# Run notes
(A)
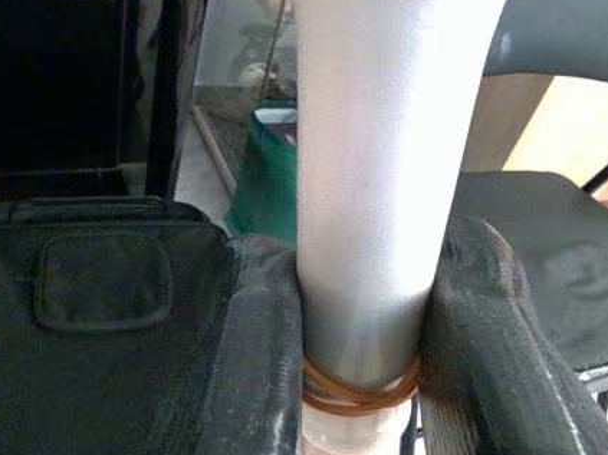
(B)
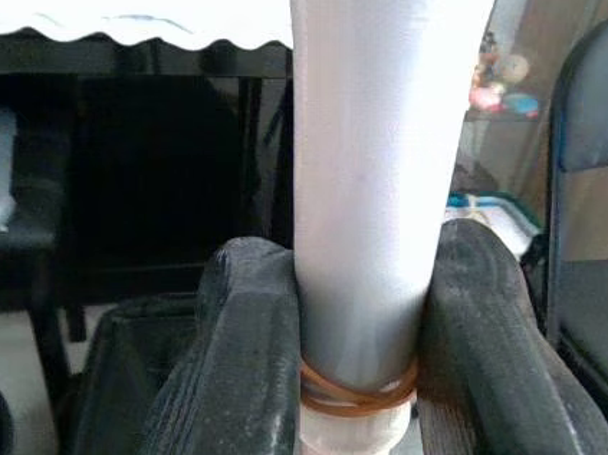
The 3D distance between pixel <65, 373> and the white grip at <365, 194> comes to 826 millimetres.
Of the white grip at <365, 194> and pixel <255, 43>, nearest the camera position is the white grip at <365, 194>.
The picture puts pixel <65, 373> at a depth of 797 millimetres.
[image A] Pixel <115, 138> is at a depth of 1117 millimetres.
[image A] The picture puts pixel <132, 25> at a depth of 979 millimetres.
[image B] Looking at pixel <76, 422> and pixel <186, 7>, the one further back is pixel <76, 422>.
